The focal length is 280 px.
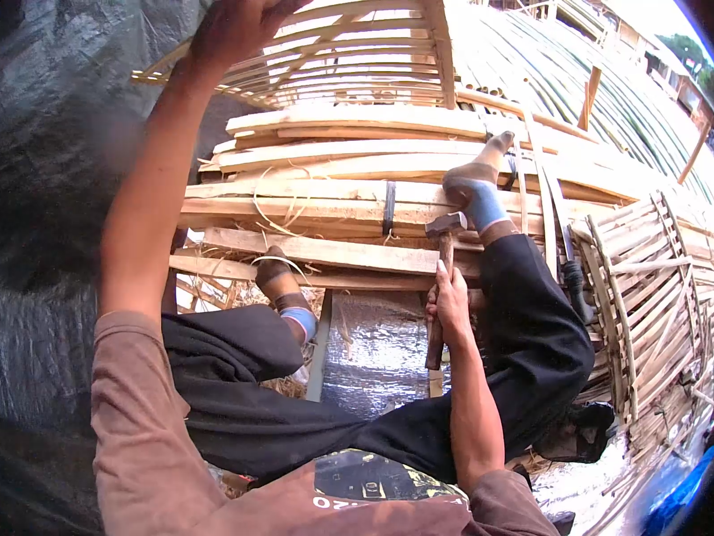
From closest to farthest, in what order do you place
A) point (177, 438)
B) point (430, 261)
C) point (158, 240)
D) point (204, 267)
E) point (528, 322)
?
point (177, 438) → point (158, 240) → point (528, 322) → point (430, 261) → point (204, 267)

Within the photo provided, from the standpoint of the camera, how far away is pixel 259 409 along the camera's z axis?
0.307 metres

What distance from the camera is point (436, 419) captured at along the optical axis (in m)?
0.443

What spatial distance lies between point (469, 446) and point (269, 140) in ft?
2.948

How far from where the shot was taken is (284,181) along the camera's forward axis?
653 mm

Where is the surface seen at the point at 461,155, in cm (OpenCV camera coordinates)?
(26.2, -27.5, 60.3)

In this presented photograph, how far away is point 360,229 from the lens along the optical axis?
621 millimetres

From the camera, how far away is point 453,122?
2.054 ft

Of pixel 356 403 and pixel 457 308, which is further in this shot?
pixel 356 403

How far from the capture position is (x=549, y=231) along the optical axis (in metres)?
0.503

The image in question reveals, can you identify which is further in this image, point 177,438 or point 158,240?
point 158,240

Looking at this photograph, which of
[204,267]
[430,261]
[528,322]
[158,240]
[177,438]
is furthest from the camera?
[204,267]

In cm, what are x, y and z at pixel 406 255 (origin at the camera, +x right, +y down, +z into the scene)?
(10.6, -2.7, 58.6)

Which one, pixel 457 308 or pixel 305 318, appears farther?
pixel 305 318

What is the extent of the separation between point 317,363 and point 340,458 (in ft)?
1.027

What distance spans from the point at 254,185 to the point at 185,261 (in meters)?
0.279

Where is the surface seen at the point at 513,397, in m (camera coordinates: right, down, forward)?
(0.242, 0.197, 0.334)

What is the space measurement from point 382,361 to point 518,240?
393mm

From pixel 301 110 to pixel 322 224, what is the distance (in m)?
0.360

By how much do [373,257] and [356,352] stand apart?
0.223m

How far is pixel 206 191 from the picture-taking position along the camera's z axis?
67.2 cm

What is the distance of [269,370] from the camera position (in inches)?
15.23

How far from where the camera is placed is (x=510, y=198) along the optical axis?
0.542 metres
